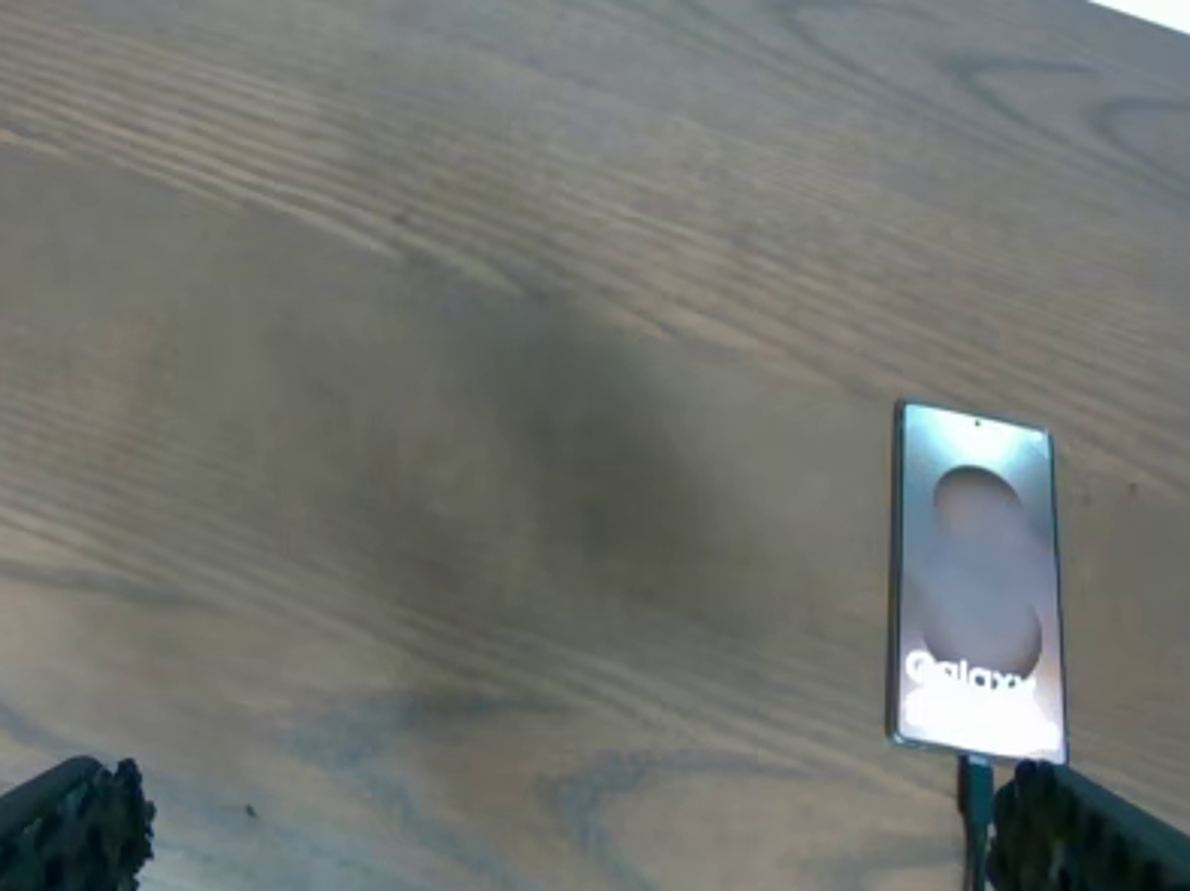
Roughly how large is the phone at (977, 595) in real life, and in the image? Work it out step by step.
Real size: about 15.8 cm
Opposite edges: (977, 418), (977, 753)
Size in pixels = 753 - 418 = 335 px
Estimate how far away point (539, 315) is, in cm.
46.0
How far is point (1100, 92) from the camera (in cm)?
59.4
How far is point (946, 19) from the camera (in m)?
0.596
